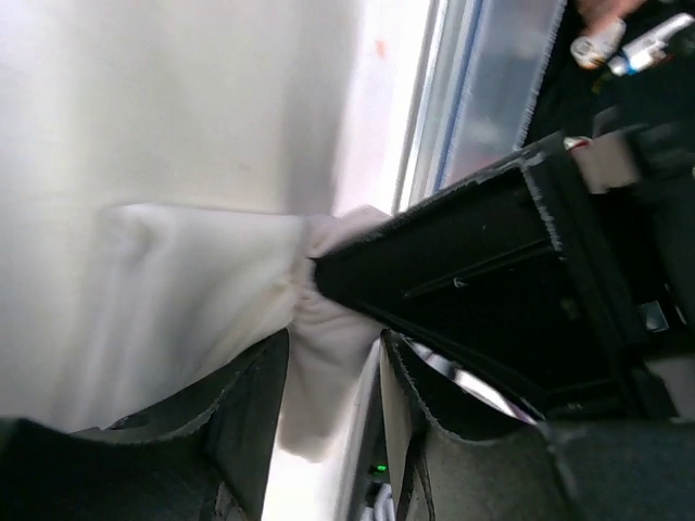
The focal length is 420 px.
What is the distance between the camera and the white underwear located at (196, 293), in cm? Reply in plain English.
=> The white underwear located at (196, 293) is at a depth of 10.5 cm.
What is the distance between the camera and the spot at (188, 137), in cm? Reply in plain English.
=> The spot at (188, 137) is at a depth of 8.8 cm.
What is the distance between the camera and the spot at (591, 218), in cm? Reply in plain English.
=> The spot at (591, 218) is at a depth of 8.7 cm.
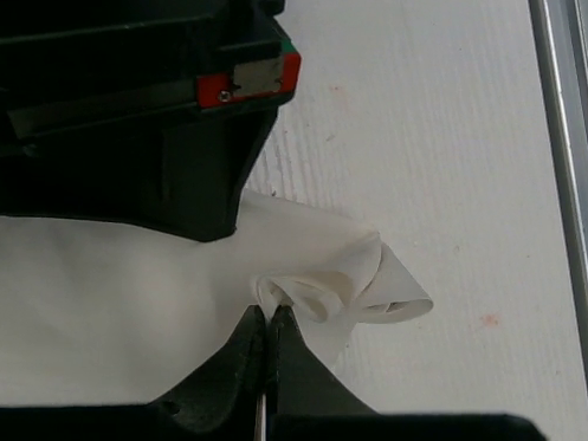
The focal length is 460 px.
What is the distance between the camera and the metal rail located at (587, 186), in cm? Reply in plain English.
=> The metal rail located at (587, 186) is at a depth of 21.5 cm.
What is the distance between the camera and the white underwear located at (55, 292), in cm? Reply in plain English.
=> The white underwear located at (55, 292) is at a depth of 15.7 cm.
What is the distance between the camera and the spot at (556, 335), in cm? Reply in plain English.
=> The spot at (556, 335) is at a depth of 21.2 cm.
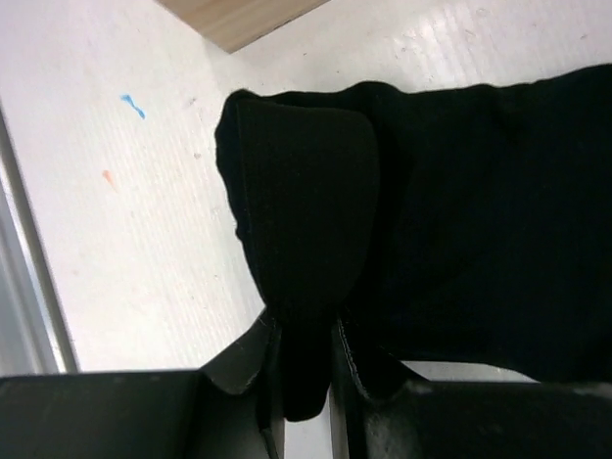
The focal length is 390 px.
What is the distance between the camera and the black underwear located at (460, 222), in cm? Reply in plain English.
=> The black underwear located at (460, 222) is at a depth of 12.2 cm.
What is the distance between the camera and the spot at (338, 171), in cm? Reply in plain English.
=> The spot at (338, 171) is at a depth of 11.4 cm.
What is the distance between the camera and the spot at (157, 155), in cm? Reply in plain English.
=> The spot at (157, 155) is at a depth of 17.7 cm.
